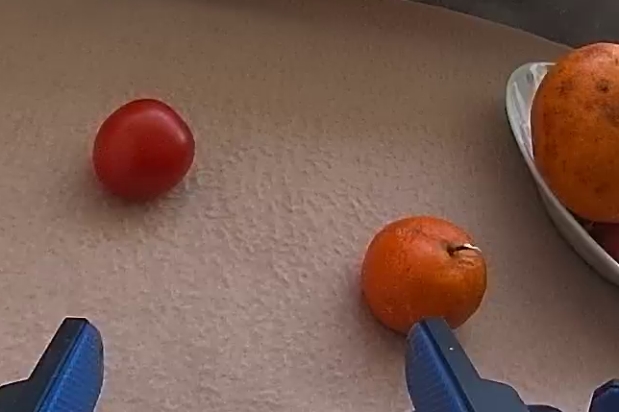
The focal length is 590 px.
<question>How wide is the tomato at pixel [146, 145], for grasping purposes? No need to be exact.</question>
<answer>around 3 cm</answer>
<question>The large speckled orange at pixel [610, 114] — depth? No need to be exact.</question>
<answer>around 19 cm</answer>
